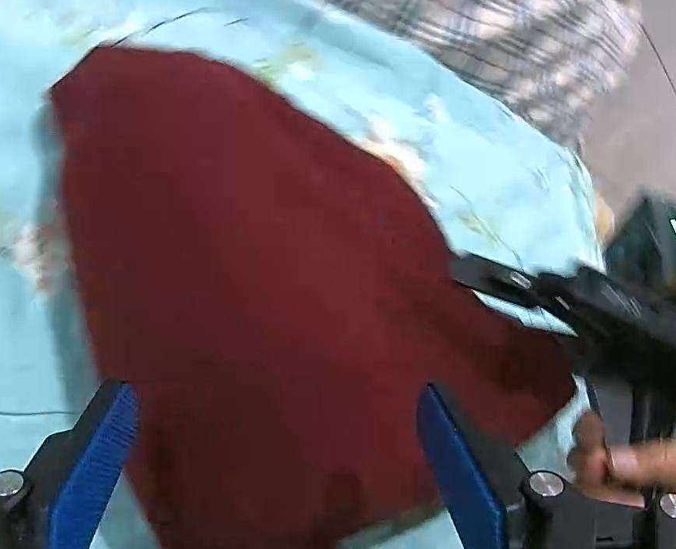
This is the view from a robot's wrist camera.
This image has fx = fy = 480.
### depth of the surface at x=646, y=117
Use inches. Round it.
50in.

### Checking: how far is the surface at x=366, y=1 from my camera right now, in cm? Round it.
46cm.

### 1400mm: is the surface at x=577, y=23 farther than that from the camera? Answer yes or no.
No.

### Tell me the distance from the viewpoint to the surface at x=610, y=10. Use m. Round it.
0.63m.

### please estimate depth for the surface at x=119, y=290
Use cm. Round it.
17cm.

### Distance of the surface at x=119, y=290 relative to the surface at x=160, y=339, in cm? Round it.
3cm.

